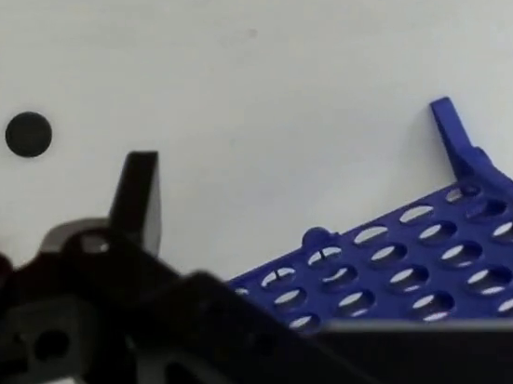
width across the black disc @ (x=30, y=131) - 31 mm.
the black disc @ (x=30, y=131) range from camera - 481 mm.
